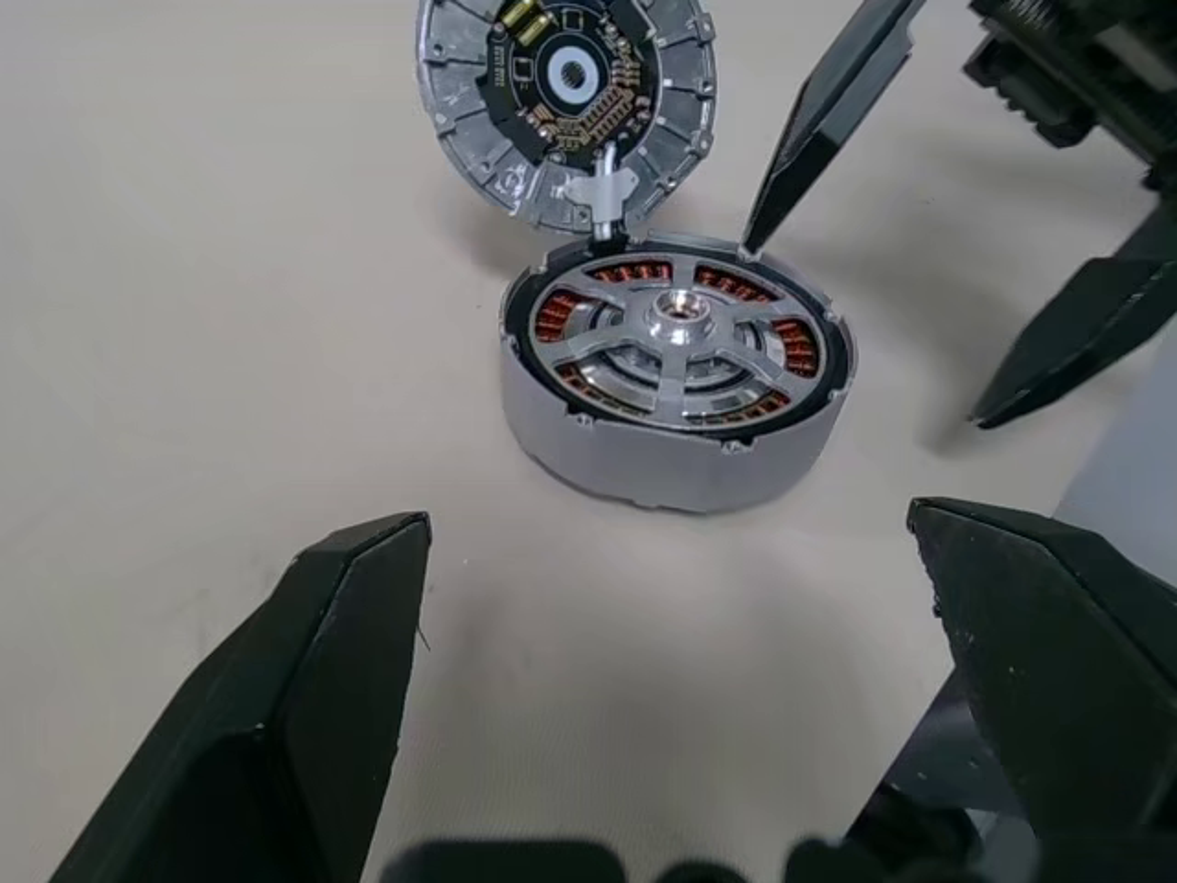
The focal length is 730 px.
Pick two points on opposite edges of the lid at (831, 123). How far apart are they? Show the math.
Actual size ≈ 1.7 cm
Opposite edges: (798, 99), (850, 137)
Apparent size = sqrt((850 - 798)^2 + (137 - 99)^2) = 64 px
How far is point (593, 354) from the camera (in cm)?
17.6
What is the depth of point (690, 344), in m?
0.177
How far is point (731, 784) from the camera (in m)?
0.133
